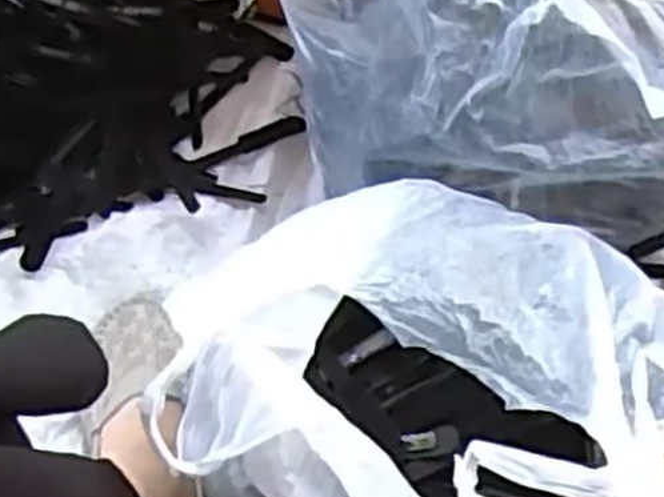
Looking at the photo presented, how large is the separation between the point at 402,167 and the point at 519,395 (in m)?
0.176

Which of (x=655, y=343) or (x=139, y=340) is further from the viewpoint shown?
(x=139, y=340)

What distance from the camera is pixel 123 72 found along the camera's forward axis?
2.564ft

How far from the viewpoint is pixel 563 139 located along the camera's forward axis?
635mm

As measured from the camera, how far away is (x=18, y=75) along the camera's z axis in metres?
0.763

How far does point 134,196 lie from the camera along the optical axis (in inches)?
29.94

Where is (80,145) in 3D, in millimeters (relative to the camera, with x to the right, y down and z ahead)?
(-192, -79, 755)

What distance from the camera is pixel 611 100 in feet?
2.078

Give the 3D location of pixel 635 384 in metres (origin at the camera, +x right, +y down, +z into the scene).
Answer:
(0.166, 0.074, 0.546)

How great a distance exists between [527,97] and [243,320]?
232 mm

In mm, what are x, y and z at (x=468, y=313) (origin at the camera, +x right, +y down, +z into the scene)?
(77, 37, 562)

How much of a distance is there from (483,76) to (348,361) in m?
0.196

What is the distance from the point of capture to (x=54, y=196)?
738 millimetres

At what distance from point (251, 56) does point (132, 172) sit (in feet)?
0.457

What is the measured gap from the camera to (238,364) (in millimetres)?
509

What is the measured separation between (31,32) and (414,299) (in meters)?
0.412

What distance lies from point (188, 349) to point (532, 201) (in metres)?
0.282

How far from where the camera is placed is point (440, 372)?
57.5 centimetres

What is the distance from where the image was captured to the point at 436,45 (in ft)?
2.024
